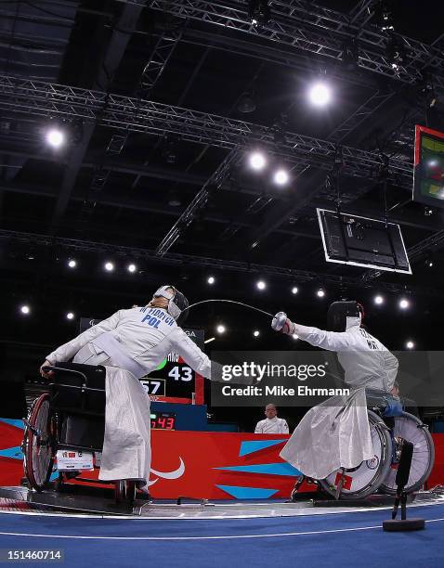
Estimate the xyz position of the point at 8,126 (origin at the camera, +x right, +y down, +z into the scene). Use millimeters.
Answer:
(-3670, -2710, 9570)

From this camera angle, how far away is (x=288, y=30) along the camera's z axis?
25.4 ft

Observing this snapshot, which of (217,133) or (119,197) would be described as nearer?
(217,133)

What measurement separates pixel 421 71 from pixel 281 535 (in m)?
7.48

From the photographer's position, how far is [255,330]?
17891 mm

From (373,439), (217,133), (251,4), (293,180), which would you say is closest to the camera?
(373,439)

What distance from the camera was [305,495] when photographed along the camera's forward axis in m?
4.54

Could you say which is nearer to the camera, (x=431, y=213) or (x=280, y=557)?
(x=280, y=557)

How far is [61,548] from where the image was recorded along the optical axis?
79.3 inches

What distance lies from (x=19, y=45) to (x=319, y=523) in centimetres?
763

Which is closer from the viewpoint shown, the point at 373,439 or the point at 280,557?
the point at 280,557

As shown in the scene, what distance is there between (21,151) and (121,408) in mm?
7968

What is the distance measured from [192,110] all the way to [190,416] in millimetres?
4864

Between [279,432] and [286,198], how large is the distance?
487cm

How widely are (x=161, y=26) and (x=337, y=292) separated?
10623 millimetres

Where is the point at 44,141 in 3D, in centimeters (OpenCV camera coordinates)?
(-313, -251, 978)

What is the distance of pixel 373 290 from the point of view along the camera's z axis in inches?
643

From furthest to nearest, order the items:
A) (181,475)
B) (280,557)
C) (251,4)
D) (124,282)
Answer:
1. (124,282)
2. (251,4)
3. (181,475)
4. (280,557)

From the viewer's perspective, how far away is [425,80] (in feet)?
26.4

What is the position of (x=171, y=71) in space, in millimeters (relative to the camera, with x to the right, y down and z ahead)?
(-804, -3385, 8828)

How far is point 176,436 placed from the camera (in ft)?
18.6

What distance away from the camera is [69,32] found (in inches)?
309

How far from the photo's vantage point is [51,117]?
8.78 meters
